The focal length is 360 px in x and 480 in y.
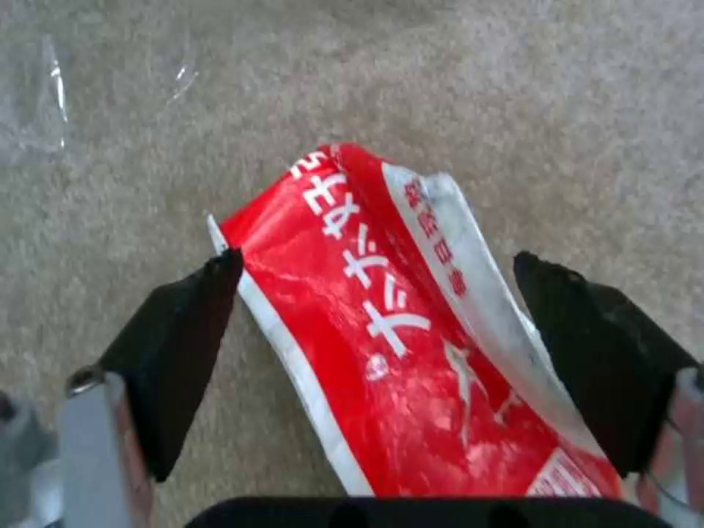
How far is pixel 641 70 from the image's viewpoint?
0.233 metres

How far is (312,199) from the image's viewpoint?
148 mm

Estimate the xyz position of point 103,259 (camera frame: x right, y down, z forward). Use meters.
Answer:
(-0.106, -0.002, 0.151)

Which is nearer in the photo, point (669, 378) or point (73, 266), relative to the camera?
point (669, 378)

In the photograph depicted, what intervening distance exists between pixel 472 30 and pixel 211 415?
8.80 inches

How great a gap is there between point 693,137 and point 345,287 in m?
0.234

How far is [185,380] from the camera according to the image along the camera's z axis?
0.087 meters

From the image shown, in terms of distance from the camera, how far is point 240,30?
0.204 meters

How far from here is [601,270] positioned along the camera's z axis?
0.585 feet

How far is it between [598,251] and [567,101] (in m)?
0.077

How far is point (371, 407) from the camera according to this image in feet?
0.419

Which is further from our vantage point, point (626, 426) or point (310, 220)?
point (310, 220)

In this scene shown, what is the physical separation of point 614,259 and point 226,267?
18.7 centimetres

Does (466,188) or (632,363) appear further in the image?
(466,188)

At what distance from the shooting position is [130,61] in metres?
0.188

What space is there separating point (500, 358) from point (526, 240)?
7.1 centimetres

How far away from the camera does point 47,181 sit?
15.8 centimetres

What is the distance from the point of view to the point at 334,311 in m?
0.138

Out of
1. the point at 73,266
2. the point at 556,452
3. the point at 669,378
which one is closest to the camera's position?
the point at 669,378

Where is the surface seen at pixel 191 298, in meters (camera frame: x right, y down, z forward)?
(-0.041, 0.006, 0.091)

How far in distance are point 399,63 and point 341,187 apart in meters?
0.095

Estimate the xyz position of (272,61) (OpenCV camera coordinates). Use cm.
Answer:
(-4.5, -8.6, 19.9)

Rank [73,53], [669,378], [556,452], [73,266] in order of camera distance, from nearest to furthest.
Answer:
1. [669,378]
2. [556,452]
3. [73,266]
4. [73,53]
